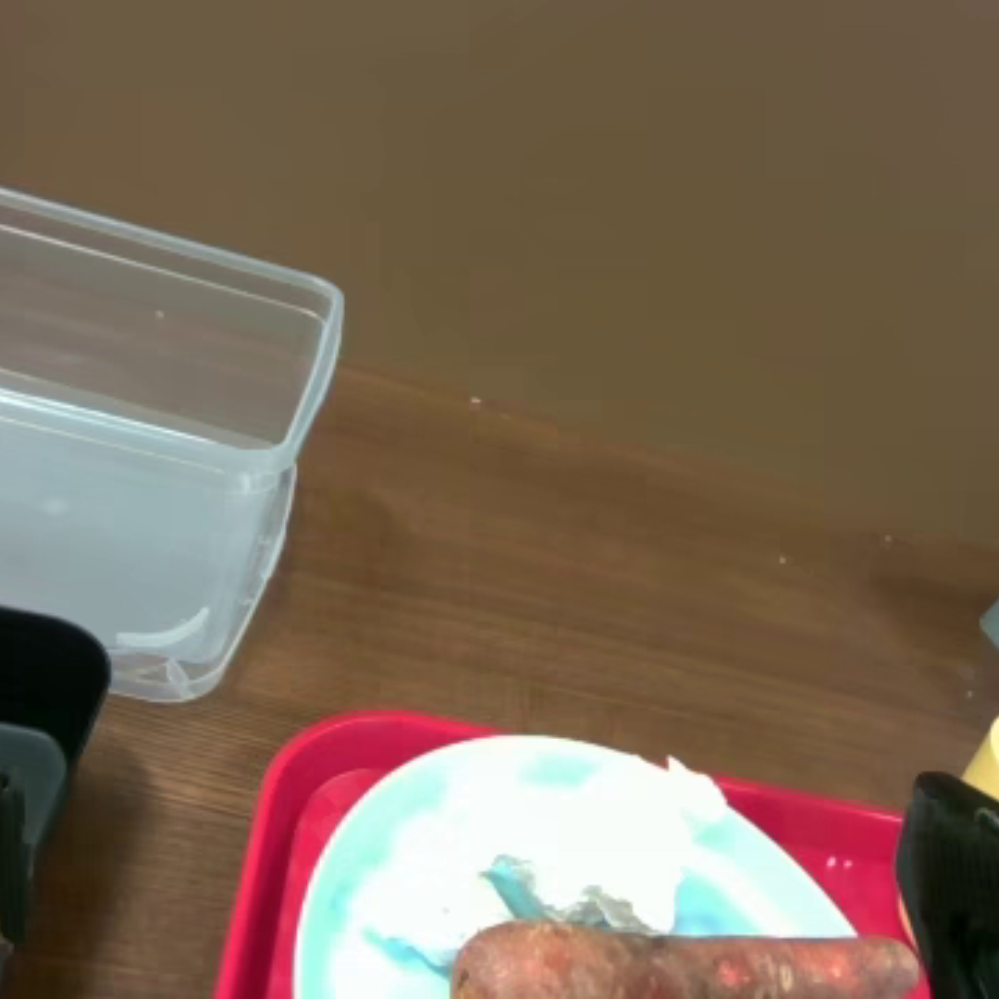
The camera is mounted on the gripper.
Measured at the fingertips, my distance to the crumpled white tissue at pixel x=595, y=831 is 24.1 cm.
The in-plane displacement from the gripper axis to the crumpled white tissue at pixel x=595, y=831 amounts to 4.5 cm right and 17.1 cm down.
